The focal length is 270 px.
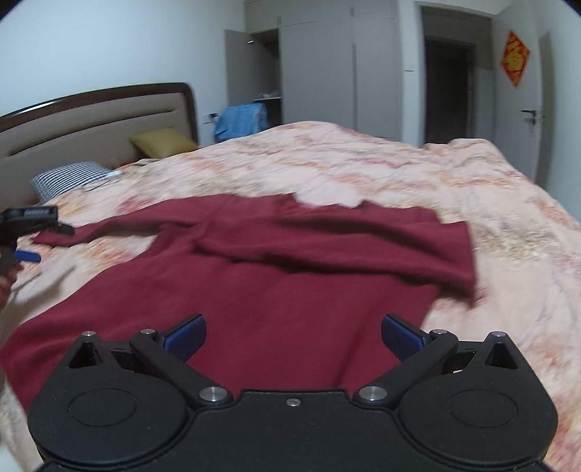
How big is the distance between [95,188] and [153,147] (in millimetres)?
931

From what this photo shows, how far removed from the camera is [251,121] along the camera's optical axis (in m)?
2.44

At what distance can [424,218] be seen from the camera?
36.3cm

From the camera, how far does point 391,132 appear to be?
2445 millimetres

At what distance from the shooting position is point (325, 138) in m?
1.37

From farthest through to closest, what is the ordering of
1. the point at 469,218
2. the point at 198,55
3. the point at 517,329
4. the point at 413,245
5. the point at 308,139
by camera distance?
the point at 198,55 > the point at 308,139 > the point at 469,218 > the point at 413,245 > the point at 517,329

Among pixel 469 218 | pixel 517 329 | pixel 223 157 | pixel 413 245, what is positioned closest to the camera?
pixel 517 329

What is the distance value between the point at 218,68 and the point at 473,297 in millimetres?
3004

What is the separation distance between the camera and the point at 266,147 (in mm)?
1214

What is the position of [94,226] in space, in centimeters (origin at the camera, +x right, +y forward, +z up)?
(-38.2, 41.3, 4.5)

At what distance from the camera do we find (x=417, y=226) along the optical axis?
13.28 inches

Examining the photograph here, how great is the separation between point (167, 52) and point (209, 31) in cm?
65.2

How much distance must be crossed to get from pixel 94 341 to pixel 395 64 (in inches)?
116.03

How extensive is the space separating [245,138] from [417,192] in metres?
1.17

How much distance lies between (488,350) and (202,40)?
9.946 feet

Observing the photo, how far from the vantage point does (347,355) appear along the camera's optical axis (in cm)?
19.0

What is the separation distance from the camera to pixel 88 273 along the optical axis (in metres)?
0.30

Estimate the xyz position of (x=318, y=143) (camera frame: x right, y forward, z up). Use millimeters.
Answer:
(120, 1308, 547)

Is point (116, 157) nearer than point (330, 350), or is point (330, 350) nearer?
point (330, 350)

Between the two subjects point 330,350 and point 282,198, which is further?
point 282,198

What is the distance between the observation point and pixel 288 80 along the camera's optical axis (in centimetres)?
257.8

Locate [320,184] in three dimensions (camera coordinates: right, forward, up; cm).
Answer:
(5.9, 61.0, 15.0)
